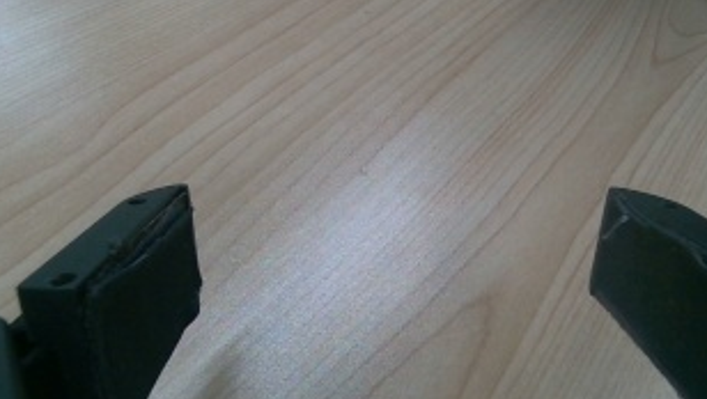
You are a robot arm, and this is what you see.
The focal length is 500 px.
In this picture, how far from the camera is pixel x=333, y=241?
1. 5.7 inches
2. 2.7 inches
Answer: 1.
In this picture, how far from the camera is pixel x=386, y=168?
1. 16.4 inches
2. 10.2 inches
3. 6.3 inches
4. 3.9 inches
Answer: 3.
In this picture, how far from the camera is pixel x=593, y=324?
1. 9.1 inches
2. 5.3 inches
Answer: 2.
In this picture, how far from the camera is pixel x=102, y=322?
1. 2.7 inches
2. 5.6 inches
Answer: 1.
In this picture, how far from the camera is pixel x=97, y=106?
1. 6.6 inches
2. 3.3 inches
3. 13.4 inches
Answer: 1.
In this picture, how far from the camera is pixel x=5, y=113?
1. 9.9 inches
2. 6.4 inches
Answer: 2.
